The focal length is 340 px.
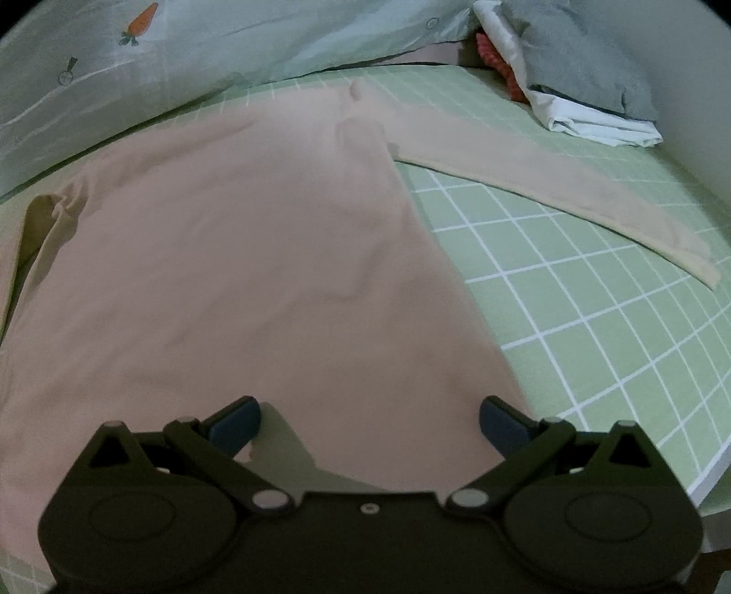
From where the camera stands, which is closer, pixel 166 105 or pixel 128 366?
pixel 128 366

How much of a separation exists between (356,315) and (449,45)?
0.610 metres

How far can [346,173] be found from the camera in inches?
10.23

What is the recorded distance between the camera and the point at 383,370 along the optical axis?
16.4cm

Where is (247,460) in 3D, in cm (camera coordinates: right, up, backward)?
(-5.8, -6.3, -13.6)

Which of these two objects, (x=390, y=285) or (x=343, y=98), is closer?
(x=390, y=285)

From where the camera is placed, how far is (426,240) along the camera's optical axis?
21.6 cm

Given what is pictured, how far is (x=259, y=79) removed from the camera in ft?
1.372

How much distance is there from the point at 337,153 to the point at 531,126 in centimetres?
25.7

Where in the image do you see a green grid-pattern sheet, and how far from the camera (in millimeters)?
(594, 320), 185 millimeters

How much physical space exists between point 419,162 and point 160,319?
0.766ft

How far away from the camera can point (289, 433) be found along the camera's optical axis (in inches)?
5.69

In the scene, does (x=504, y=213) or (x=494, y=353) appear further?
(x=504, y=213)

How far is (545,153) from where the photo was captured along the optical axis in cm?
30.5

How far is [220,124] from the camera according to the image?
0.336 meters

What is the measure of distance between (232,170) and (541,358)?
28.5 centimetres

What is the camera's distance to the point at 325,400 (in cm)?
15.4

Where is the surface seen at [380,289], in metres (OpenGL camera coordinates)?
(0.002, 0.016, -0.192)
